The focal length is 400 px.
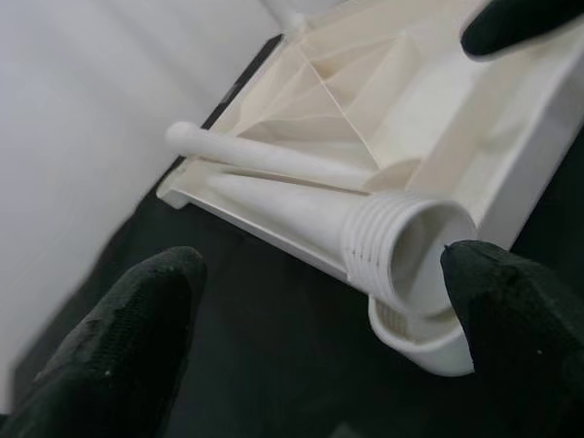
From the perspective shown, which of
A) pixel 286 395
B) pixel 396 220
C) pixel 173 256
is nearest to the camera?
pixel 173 256

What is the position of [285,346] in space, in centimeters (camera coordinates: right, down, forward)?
(-0.4, 8.9, 27.7)

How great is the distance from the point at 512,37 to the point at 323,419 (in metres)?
0.207

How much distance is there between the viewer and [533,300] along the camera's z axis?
6.6 cm

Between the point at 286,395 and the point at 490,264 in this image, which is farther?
the point at 286,395

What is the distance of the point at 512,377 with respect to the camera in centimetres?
7.3

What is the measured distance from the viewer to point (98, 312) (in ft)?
0.223

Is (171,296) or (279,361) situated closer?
(171,296)

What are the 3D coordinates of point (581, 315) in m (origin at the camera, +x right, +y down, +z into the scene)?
(0.047, 0.016, 0.062)

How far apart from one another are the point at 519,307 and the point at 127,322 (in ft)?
0.223

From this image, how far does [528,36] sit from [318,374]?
204 mm

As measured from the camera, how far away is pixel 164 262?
86 millimetres

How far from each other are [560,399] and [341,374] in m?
0.180

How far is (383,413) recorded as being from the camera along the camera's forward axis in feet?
0.641

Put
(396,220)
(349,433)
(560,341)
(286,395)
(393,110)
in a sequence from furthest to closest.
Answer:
(393,110)
(286,395)
(349,433)
(396,220)
(560,341)

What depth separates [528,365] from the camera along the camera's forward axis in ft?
0.226

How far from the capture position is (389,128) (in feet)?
1.024

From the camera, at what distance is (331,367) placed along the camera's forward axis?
23.8 cm

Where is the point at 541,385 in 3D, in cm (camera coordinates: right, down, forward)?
(4.2, 2.8, 6.6)

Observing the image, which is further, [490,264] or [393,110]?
[393,110]

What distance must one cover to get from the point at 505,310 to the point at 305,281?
231 mm

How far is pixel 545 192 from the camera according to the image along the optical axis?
206mm
